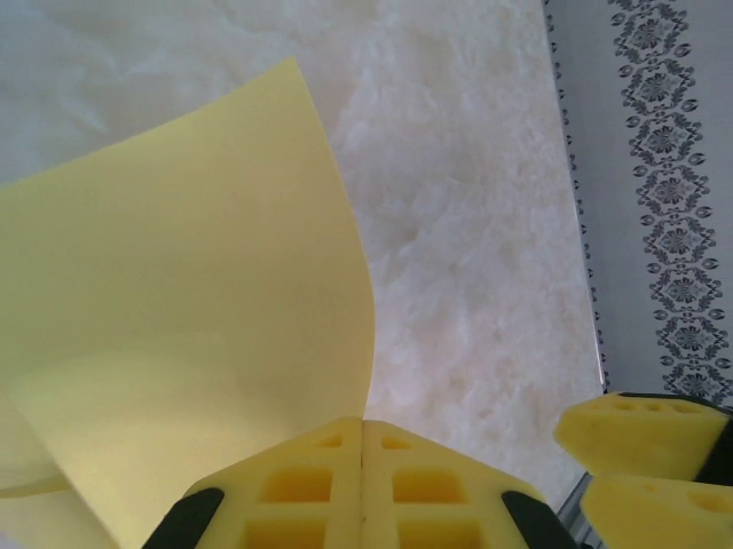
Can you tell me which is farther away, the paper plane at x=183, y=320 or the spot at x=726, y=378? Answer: spot at x=726, y=378
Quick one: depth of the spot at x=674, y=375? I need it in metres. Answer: 0.559
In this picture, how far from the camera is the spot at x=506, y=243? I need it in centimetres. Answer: 38.8
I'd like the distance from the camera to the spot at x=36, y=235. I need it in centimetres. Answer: 15.2
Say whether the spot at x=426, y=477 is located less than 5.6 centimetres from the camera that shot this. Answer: No.
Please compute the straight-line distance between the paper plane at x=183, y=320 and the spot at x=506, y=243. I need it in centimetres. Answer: 29.3
